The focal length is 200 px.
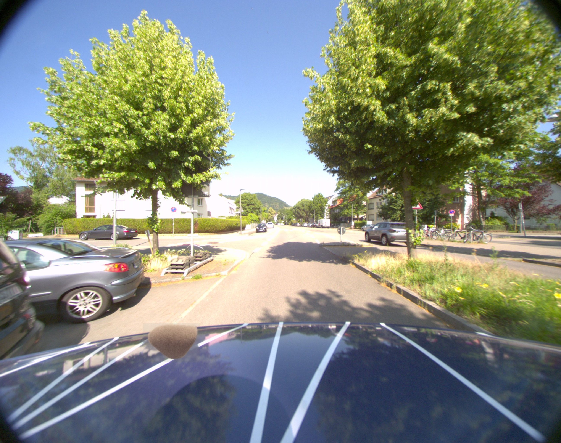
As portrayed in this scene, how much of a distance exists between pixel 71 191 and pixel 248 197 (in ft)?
127

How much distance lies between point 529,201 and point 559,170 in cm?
2989

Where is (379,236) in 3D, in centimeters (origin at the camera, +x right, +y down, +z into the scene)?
(639, 83, 1280)

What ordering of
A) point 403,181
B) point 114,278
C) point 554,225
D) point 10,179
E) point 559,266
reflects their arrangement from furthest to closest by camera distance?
point 554,225
point 10,179
point 559,266
point 403,181
point 114,278

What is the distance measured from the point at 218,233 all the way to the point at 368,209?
133 ft

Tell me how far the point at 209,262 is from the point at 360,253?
740 cm

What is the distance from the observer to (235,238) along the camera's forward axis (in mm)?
19348

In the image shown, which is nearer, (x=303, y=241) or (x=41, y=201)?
(x=303, y=241)

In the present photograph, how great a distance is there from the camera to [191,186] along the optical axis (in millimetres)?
5950

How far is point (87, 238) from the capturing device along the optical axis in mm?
17176

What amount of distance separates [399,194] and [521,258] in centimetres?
876

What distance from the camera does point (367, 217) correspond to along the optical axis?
51022 mm

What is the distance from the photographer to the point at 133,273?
4.00 metres

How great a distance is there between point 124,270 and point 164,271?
2.69 meters

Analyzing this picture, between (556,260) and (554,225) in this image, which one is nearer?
(556,260)

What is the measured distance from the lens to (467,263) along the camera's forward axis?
824 centimetres

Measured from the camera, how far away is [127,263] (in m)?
3.78

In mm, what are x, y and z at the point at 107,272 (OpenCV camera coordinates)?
(-2920, 815, 3294)

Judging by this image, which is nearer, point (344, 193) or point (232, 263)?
point (232, 263)

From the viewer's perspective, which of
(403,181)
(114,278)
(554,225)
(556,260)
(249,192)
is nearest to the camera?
(114,278)

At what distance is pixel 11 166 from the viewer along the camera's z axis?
33.5 metres

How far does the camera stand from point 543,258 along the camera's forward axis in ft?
30.6

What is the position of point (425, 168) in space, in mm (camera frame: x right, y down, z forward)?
(4815, -1838, 6590)
